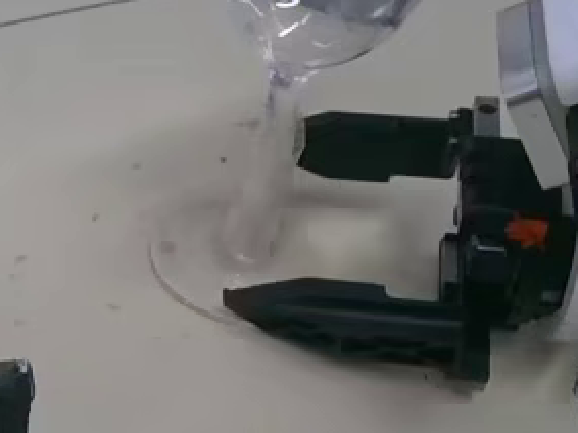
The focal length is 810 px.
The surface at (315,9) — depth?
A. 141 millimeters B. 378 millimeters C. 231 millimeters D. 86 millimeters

C

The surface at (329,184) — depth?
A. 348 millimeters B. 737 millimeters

A

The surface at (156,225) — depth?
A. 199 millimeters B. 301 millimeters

B

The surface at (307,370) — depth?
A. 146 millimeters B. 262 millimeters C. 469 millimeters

B

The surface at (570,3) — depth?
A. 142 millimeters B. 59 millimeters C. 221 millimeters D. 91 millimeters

C

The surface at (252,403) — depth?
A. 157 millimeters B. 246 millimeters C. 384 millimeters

B

